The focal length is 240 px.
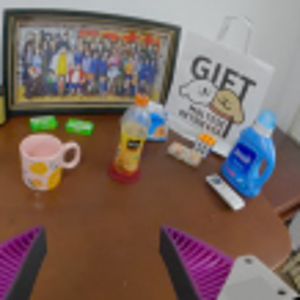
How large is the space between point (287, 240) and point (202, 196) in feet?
1.02

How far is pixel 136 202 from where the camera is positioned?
0.56m

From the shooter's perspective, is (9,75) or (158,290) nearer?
(158,290)

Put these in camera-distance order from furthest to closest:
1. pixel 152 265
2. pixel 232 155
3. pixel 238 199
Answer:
pixel 232 155 > pixel 238 199 > pixel 152 265

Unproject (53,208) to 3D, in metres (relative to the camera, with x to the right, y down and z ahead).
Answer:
(-0.202, 0.126, 0.475)

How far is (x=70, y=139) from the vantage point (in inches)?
27.18

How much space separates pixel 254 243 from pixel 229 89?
0.46 meters

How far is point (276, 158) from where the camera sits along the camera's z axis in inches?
44.07

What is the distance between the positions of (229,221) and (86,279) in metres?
0.38

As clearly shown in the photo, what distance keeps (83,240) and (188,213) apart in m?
0.26

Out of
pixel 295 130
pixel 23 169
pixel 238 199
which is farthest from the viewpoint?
pixel 295 130

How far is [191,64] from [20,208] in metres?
0.65

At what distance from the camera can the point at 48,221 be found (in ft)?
1.46

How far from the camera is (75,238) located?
0.43 meters

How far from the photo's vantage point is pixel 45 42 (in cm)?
64.3

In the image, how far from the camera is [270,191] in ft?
2.91

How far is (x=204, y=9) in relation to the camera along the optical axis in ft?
2.87

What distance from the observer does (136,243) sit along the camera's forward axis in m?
0.47

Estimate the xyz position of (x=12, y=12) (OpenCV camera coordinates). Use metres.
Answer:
(-0.381, -0.402, 0.527)

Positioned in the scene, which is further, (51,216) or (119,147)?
(119,147)

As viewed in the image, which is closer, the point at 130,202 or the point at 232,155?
the point at 130,202

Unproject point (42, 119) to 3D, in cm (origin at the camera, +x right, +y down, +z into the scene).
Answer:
(-32.5, -9.2, 68.0)

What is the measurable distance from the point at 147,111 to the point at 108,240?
28.6 cm
